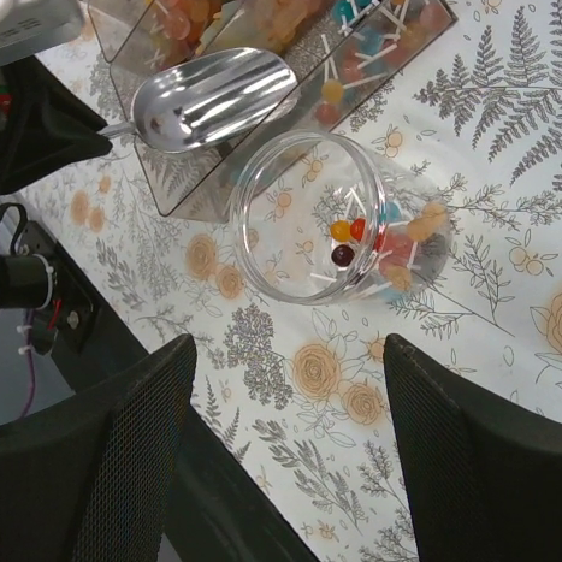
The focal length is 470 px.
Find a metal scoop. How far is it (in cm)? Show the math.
Pixel: (213, 96)
Opposite edges: (127, 133), (288, 67)
Size in the image = √((288 - 127)² + (133 - 67)²) = 174 px
Real size ≈ 11.2 cm
Distance = focal length × real size / size in the image = 470 × 11.2 / 174 = 30.3 cm
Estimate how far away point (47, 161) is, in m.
0.276
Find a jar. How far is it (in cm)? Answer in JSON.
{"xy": [333, 223], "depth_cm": 32.6}
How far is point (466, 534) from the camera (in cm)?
7.9
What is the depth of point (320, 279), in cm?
33.2
